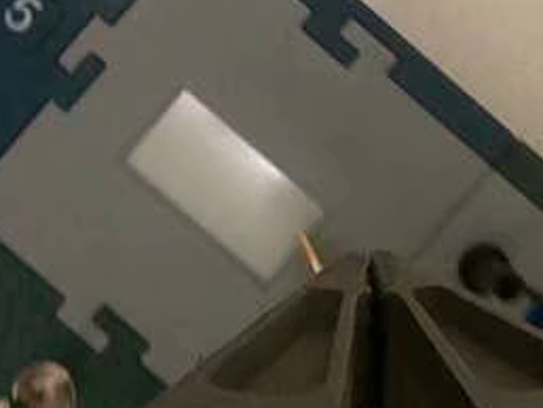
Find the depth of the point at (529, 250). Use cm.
Its depth is about 23.7 cm.

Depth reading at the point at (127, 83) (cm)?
I'd say 23.8 cm.

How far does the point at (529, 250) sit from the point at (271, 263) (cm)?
About 6.8 cm.

